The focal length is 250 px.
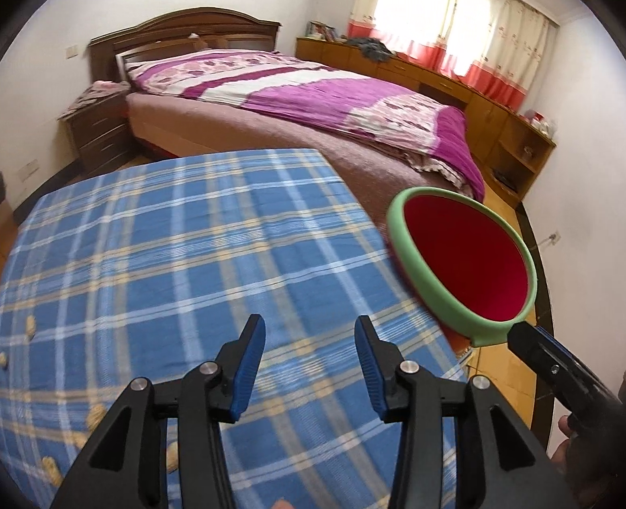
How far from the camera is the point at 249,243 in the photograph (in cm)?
25.2

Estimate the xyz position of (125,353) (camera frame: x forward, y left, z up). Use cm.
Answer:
(15.1, 15.7, -8.2)

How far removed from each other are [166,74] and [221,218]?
1.59m

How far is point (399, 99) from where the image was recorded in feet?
3.77

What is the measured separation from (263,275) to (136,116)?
4.993 feet

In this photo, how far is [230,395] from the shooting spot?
0.07 meters

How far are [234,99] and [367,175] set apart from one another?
2.130ft

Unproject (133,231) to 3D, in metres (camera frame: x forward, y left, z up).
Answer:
(0.234, 0.210, 0.027)

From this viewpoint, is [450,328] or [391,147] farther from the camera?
[391,147]

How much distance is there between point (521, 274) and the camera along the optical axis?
271 mm

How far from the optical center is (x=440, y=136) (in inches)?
30.37

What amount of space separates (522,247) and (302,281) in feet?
1.12

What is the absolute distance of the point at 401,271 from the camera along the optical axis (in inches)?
10.28

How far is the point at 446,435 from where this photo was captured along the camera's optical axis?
0.15m

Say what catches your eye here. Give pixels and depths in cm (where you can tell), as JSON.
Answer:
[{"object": "purple quilt", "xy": [316, 92]}, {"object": "dark nightstand", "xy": [99, 128]}, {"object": "blue plaid cloth", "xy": [203, 249], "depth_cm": 23.7}]

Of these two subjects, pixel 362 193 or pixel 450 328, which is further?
pixel 362 193

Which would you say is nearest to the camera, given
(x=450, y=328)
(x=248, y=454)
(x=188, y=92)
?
(x=248, y=454)

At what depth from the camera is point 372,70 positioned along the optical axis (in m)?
2.27
